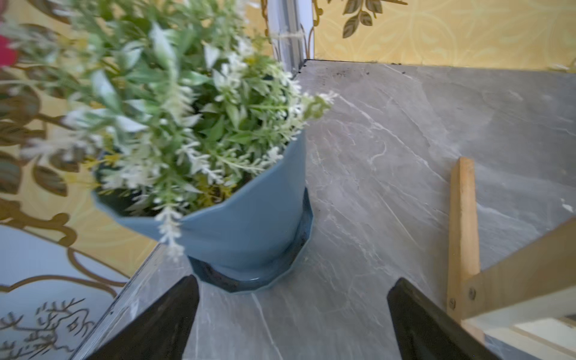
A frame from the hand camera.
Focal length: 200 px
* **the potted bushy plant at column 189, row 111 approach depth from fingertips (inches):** 1.4
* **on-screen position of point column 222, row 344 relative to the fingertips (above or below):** below
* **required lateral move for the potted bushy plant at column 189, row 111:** left
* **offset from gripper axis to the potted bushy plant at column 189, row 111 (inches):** 1.9 left and 2.7 up
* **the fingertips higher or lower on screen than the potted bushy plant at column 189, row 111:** lower
